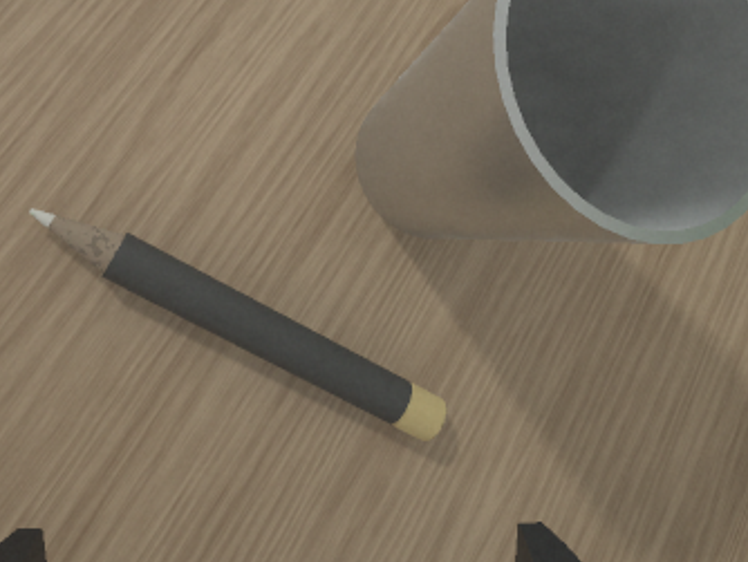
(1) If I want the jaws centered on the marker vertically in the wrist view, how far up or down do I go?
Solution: Aligning the fingers with the marker, as seen in the wrist camera, takes a vertical move of 12 millimeters up.
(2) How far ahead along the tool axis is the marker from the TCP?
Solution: The approach-axis offset between the TCP and the marker is 81 millimeters.
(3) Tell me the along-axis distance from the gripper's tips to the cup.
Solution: Ignoring sideways offset, the cup is ahead of the fingertips along the tool axis by 99 millimeters.
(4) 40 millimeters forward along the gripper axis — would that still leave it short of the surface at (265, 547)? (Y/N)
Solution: Y
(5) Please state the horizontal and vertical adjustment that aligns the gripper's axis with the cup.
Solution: Pointing the fingers straight at the cup calls for a shift of 92 millimeters right and 81 millimeters up.
